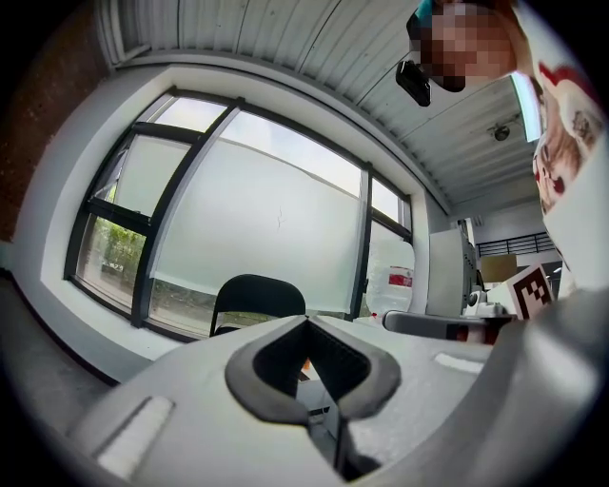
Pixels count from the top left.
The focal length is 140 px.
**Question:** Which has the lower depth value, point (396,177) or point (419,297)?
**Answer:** point (419,297)

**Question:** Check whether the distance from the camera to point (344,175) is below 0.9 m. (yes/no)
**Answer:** no

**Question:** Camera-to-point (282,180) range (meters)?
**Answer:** 1.18 m

